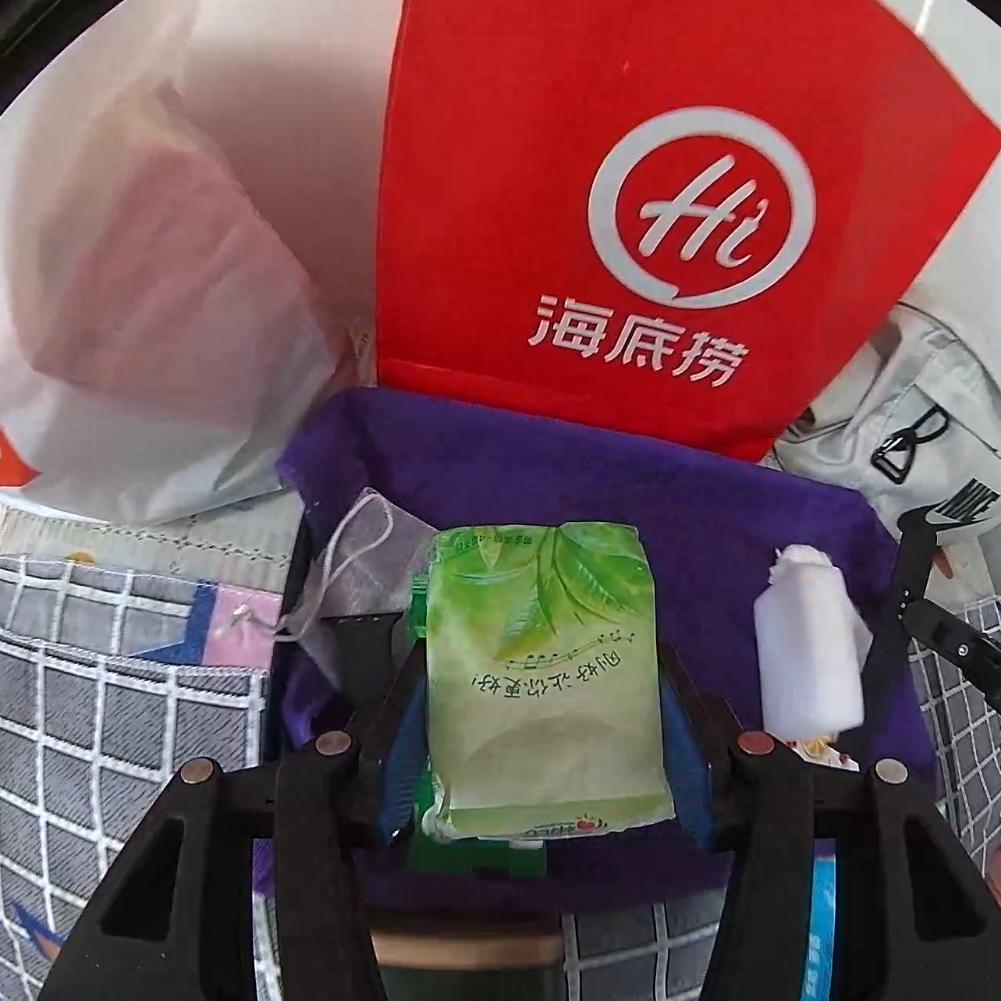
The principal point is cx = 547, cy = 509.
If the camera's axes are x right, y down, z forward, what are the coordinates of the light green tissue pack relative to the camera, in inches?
(0.0, 0.8, 4.1)

